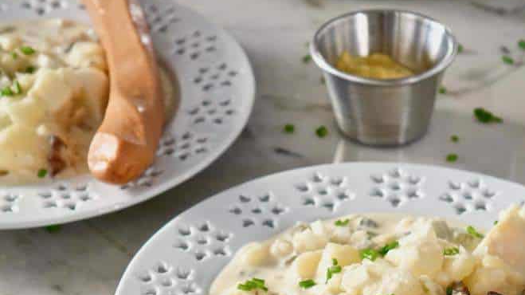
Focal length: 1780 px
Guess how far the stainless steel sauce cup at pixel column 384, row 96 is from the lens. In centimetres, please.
72.6
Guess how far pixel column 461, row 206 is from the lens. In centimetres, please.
67.9
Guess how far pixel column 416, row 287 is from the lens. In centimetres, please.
60.9
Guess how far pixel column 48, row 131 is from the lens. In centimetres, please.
70.5
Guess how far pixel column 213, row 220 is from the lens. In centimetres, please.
67.2
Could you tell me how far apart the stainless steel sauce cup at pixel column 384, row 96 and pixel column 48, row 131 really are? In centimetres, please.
13.6
